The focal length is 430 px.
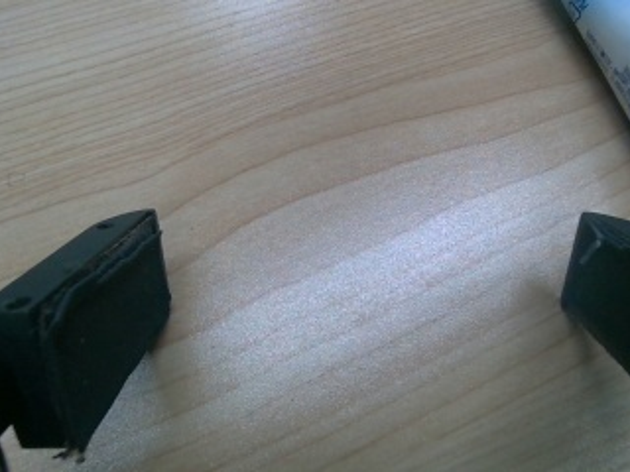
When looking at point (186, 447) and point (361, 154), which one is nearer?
point (186, 447)

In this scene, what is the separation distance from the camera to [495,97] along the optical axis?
0.400 feet

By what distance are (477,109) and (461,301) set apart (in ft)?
0.189

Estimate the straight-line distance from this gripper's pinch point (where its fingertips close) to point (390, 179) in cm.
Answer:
1.7

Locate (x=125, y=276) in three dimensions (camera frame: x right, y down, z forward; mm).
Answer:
(-32, 7, 75)

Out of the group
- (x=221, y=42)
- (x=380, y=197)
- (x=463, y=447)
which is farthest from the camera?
(x=221, y=42)

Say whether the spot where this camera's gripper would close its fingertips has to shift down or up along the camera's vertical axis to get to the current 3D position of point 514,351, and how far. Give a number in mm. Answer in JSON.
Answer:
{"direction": "down", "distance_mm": 24}

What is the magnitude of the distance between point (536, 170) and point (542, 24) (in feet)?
0.184

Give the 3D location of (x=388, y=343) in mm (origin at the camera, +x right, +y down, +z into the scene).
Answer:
(17, 24, 96)

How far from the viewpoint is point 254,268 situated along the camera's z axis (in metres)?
0.104

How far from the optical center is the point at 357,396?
0.302ft

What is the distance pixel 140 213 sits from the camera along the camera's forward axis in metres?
0.084

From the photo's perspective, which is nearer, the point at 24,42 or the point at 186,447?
the point at 186,447

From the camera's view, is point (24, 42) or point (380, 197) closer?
point (380, 197)

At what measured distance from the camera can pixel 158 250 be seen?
3.37 inches

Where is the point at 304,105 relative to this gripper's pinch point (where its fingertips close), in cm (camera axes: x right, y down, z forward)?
(-1.9, -3.9, 1.1)

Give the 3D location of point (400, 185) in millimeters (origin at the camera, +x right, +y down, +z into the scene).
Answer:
(23, -13, 111)

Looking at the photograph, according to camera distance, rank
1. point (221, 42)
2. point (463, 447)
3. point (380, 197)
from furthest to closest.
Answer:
point (221, 42) → point (380, 197) → point (463, 447)

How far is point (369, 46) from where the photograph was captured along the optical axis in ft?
0.428

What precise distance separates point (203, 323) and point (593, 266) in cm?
8.1

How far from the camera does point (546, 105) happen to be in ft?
0.395

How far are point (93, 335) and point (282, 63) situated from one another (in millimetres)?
94

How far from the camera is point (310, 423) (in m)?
0.091

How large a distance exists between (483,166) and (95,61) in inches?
4.60

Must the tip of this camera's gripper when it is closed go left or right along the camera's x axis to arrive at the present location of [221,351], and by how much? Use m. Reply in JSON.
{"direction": "left", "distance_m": 0.037}

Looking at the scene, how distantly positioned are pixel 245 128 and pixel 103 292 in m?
0.065

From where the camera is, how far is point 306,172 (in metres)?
0.114
